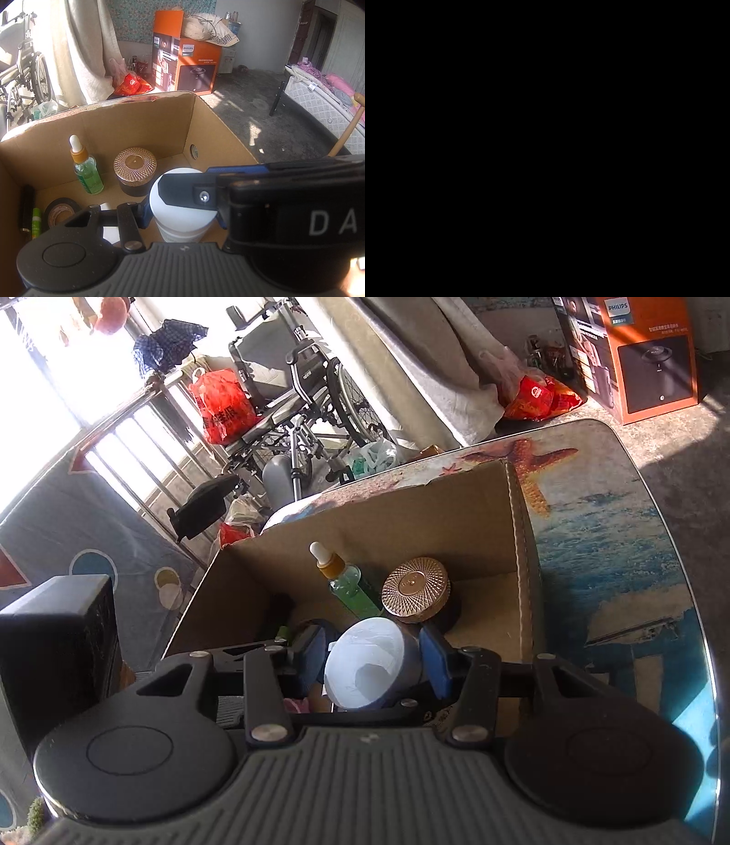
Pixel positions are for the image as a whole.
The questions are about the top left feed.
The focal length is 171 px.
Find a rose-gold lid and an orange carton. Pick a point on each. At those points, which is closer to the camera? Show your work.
Rose-gold lid: at (135, 164), depth ≈ 21.9 cm
Orange carton: at (187, 66), depth ≈ 117.9 cm
Depths: 21.9 < 117.9
Closer to the camera: rose-gold lid
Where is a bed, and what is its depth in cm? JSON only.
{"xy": [323, 101], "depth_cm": 91.2}
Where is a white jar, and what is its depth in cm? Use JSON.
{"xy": [178, 231], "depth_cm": 10.6}
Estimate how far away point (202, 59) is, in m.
1.20
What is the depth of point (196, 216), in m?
0.11
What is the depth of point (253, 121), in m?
1.32
